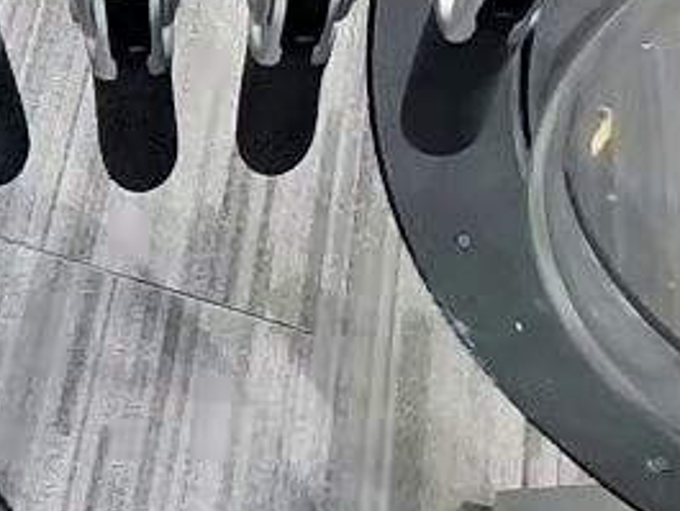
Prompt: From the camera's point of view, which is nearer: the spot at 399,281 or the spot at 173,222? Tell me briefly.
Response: the spot at 173,222

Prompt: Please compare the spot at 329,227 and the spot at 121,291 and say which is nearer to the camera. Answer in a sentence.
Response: The spot at 121,291 is the nearer one.

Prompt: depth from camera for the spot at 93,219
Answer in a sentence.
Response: That's 57.3 cm.

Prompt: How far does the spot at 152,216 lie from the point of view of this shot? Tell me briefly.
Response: About 59.7 cm from the camera.

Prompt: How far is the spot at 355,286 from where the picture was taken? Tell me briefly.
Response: Roughly 66.8 cm from the viewpoint.

